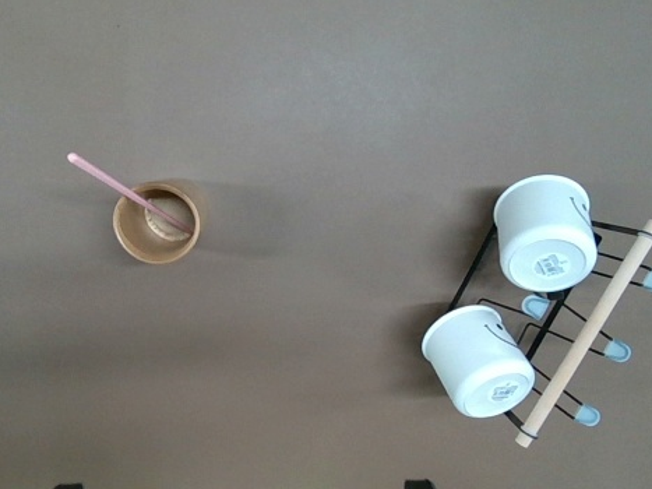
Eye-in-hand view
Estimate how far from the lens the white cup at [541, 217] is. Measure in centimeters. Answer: 52
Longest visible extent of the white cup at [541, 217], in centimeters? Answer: 12
